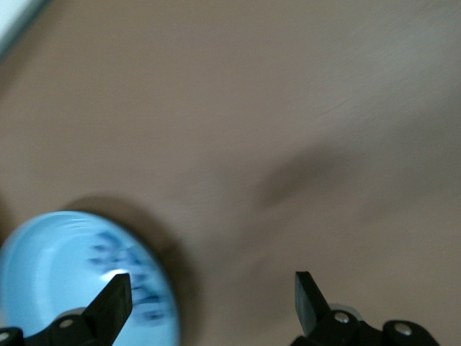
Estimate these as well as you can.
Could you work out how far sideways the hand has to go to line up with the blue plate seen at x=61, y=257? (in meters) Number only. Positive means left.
+0.167
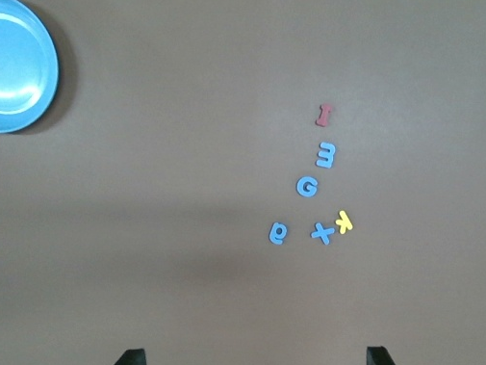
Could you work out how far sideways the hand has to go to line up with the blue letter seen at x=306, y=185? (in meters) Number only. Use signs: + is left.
-0.053
